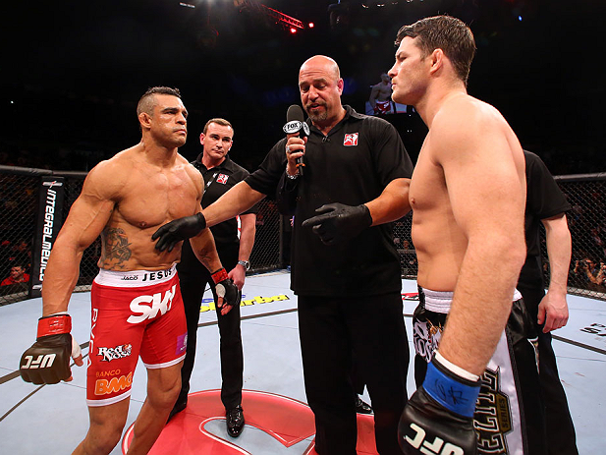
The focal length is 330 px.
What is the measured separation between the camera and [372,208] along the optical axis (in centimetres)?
137

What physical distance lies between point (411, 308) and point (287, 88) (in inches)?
439

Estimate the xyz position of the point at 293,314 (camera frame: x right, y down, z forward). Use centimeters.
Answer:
(-13, 111, 415)

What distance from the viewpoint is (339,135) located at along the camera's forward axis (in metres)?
1.63

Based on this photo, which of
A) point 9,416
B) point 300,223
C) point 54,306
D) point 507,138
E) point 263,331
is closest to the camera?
point 507,138

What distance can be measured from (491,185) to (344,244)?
0.87 m

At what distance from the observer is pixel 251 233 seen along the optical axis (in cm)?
255

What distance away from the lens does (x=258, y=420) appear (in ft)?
6.79

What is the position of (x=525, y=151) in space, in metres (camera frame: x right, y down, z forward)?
(1.12, -0.38, 1.68)

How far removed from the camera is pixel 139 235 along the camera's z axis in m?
1.54

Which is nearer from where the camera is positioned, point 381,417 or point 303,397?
point 381,417

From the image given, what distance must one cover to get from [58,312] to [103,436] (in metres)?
0.53

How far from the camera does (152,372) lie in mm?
1559

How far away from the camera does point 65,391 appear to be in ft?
7.59

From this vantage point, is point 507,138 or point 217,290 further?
point 217,290

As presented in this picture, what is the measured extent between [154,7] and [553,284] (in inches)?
408

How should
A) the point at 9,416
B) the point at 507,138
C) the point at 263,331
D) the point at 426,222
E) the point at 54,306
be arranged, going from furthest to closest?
the point at 263,331
the point at 9,416
the point at 54,306
the point at 426,222
the point at 507,138

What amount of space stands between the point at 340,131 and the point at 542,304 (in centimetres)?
131

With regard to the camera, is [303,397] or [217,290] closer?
[217,290]

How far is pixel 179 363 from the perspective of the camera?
163 centimetres

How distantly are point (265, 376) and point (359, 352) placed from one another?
4.58 ft

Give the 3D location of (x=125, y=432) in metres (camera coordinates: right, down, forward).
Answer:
(-1.03, 1.19, 1.88)

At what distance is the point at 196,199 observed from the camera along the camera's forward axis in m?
1.88
